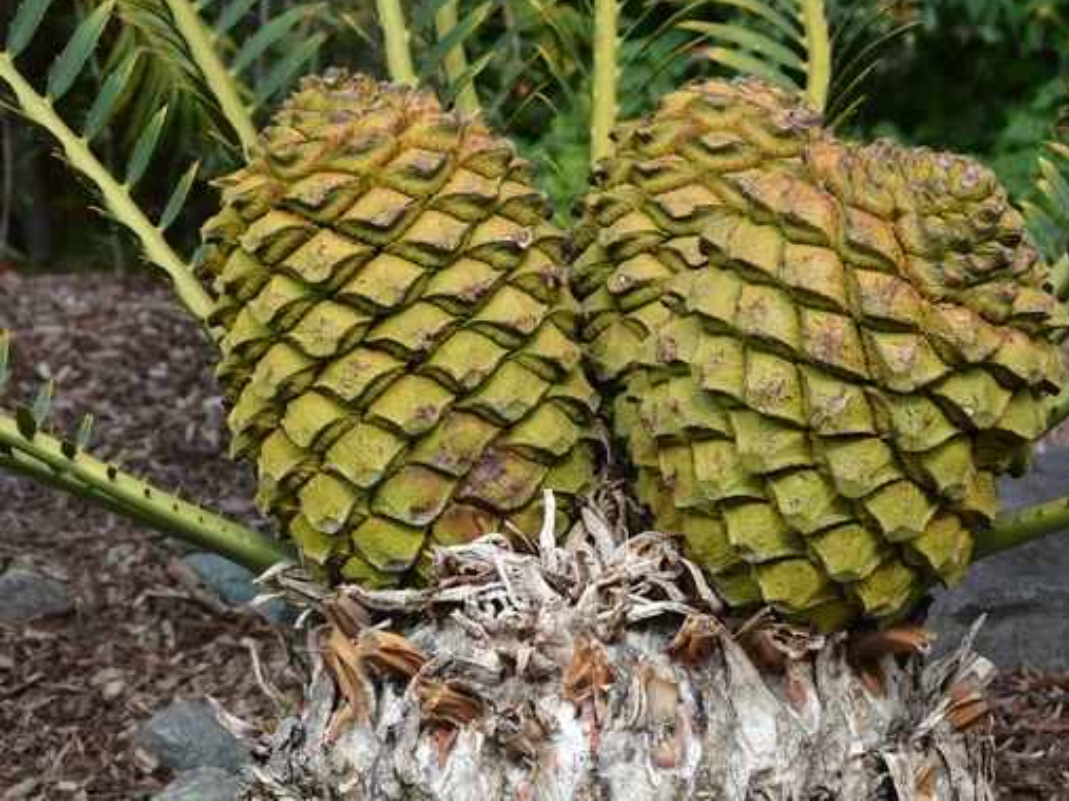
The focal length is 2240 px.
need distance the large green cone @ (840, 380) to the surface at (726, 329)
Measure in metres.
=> About 0.08 metres.
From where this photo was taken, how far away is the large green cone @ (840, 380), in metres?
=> About 1.44 metres.
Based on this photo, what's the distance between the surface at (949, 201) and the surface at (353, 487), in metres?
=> About 0.44 metres.
